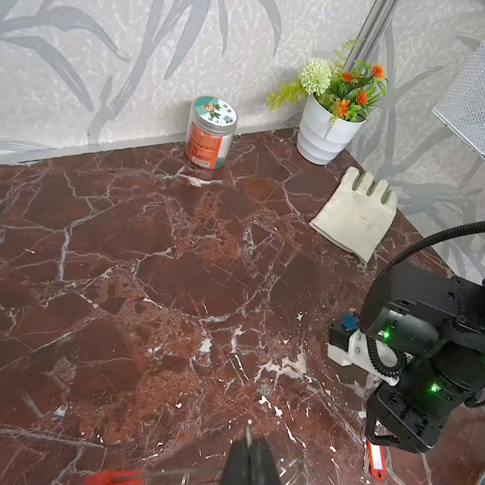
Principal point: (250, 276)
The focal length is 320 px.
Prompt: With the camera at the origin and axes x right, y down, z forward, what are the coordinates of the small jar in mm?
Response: (-65, -261, 545)

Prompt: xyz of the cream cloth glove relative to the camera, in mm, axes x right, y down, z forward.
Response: (213, -113, 651)

